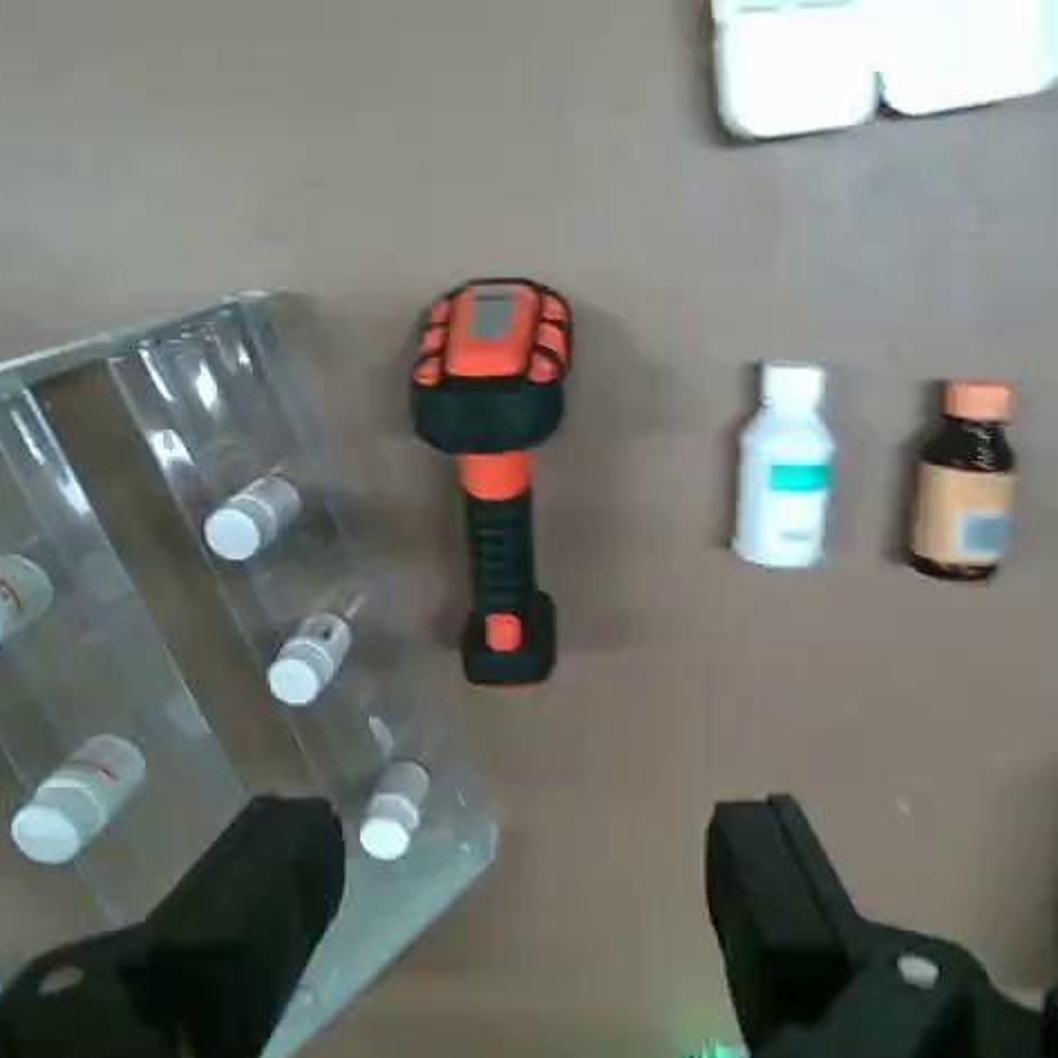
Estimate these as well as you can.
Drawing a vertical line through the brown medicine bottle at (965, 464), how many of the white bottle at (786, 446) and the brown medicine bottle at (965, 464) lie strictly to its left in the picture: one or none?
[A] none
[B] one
B
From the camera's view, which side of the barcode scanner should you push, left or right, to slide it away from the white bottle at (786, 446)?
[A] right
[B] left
A
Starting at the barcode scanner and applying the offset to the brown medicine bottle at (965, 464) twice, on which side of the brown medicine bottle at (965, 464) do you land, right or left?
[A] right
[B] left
A
